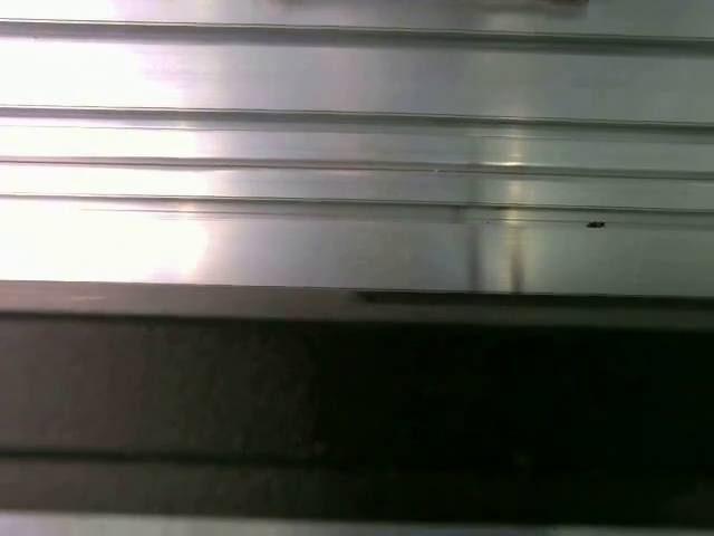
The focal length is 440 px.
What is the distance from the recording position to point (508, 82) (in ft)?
0.661

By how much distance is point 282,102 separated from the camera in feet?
0.660

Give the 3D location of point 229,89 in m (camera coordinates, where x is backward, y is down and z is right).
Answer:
(-0.201, -0.083, -0.057)

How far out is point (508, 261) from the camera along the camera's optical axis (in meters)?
0.212

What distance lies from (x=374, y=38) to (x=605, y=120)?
11.3cm

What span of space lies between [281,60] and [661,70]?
17.5cm

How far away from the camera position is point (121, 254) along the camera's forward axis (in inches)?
8.34

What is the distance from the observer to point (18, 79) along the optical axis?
20.1 cm

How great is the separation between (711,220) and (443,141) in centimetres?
13.4

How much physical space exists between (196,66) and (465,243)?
14.9 cm

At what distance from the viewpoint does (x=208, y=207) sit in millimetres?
211

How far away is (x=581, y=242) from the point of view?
0.211m

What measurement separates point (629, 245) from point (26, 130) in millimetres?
290

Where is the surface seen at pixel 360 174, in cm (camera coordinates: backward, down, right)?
(-20.8, -4.6, 0.3)

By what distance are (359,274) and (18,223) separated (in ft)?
0.541

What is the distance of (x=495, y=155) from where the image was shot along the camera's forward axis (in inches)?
8.12

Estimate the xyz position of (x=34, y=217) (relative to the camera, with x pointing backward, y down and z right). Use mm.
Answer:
(-209, -26, -153)

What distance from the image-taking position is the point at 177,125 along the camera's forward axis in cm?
20.4
